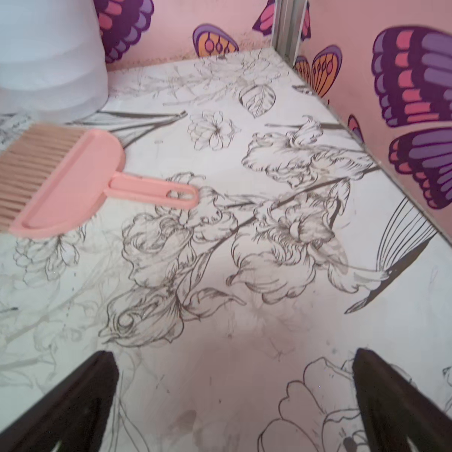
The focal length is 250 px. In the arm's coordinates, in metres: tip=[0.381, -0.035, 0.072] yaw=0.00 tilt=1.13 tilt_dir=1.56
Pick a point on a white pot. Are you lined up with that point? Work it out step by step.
White pot: pixel (35, 51)
Spot straight below the gripper: (232, 391)
Offset right in the image ≈ -0.169 m
Offset up in the image ≈ 0.216 m
Image right, in the arm's axes = (cos(yaw), sin(yaw)) = (cos(0.00), sin(0.00)) = (1.000, 0.000)
Image up, in the arm's axes = (-sin(yaw), cos(yaw)) = (0.000, 1.000)
Move = offset right × image right + offset up × image up = -0.169 × (1.000, 0.000) + 0.216 × (0.000, 1.000) = (-0.169, 0.216) m
Goal = tip + move = (0.381, -0.035) + (-0.169, 0.216) = (0.212, 0.181) m
Length of the move = √((-0.169)² + 0.216²) = 0.274 m
Lined up (within 0.02 m)? 0.274 ≥ 0.02, so no
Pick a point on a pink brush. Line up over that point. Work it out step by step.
Pink brush: pixel (66, 184)
Spot straight below the gripper: (232, 391)
Offset right in the image ≈ -0.146 m
Offset up in the image ≈ 0.140 m
Image right, in the arm's axes = (cos(yaw), sin(yaw)) = (cos(0.00), sin(0.00)) = (1.000, 0.000)
Image up, in the arm's axes = (-sin(yaw), cos(yaw)) = (0.000, 1.000)
Move = offset right × image right + offset up × image up = -0.146 × (1.000, 0.000) + 0.140 × (0.000, 1.000) = (-0.146, 0.140) m
Goal = tip + move = (0.381, -0.035) + (-0.146, 0.140) = (0.235, 0.105) m
Length of the move = √((-0.146)² + 0.140²) = 0.202 m
Lined up already (within 0.02 m)? 0.202 ≥ 0.02, so no
